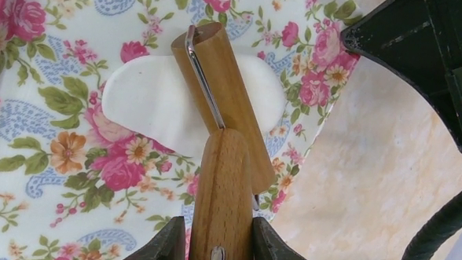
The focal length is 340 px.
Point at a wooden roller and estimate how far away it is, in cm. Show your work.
Position in the image: (222, 207)
Opposite edges: (195, 205), (251, 210)
Apparent span = √((251 - 195)² + (210 - 205)²) = 56 px
Actual span ≈ 2.3 cm
Depth = focal length × actual span / apparent span = 340 × 2.3 / 56 = 14.0 cm
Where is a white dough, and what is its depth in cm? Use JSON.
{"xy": [146, 100], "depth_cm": 20.0}
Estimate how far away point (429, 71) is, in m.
0.196
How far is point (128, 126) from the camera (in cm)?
20.3
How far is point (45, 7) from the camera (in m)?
0.160
